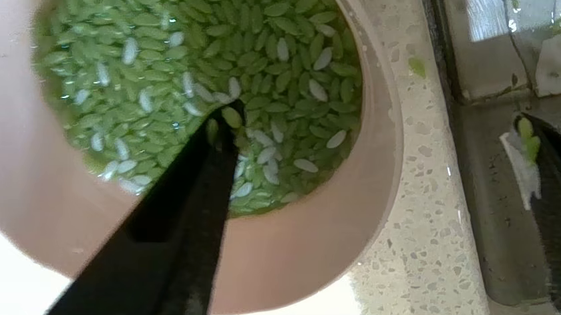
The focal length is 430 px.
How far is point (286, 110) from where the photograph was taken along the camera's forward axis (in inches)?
5.89

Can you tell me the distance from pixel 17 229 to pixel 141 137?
0.049m

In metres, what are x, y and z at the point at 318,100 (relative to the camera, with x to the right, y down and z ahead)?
(0.013, -0.020, 0.145)

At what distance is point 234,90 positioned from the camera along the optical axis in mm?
152

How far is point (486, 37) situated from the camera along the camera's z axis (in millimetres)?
322

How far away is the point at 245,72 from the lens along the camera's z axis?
148mm

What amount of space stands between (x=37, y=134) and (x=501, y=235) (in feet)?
0.716

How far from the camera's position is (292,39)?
139 millimetres

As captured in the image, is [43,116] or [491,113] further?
[491,113]

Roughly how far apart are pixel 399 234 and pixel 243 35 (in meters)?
0.096

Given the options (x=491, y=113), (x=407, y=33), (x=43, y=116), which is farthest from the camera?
(x=491, y=113)

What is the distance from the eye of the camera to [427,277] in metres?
0.174

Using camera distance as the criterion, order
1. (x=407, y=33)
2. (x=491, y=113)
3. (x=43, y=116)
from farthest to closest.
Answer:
(x=491, y=113), (x=43, y=116), (x=407, y=33)

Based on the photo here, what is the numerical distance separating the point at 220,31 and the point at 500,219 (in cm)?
18.7

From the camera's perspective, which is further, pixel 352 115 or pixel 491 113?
pixel 491 113

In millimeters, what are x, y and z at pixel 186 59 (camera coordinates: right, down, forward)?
(-31, -34, 151)

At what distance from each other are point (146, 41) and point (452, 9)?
26.1 centimetres

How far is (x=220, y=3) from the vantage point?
0.140 m

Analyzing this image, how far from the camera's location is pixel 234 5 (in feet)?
0.455

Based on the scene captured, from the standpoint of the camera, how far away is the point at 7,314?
0.815 ft

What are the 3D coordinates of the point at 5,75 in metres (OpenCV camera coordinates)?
(-0.090, -0.027, 0.153)

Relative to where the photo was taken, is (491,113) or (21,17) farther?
(491,113)

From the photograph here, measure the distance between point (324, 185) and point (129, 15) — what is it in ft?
0.294
